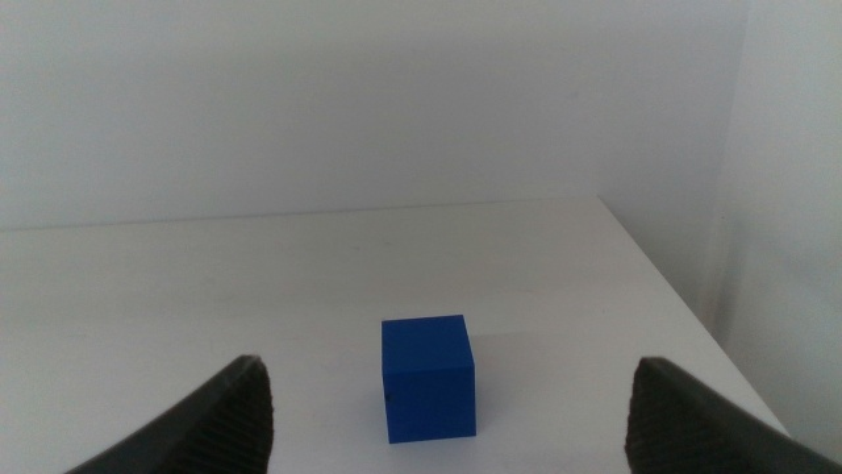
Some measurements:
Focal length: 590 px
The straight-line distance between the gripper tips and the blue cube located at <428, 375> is 19.9 centimeters.
